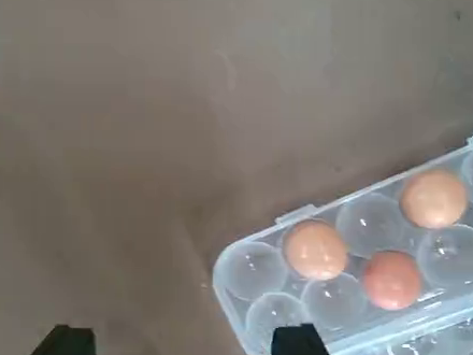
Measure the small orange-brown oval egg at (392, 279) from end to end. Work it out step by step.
Real span ≈ 4.2 cm
Opposite edges: (392, 252), (392, 309)
Span in pixels = 309 − 252 = 57 px
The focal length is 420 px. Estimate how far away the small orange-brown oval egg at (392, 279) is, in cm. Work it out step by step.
Depth = focal length × real span / span in pixels = 420 × 4.2 / 57 = 30.9 cm
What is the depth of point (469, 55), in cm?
30.2
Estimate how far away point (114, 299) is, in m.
0.37
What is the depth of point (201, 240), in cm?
35.2
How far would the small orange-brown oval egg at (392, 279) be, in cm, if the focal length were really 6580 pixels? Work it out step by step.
Depth = focal length × real span / span in pixels = 6580 × 4.2 / 57 = 484.8 cm
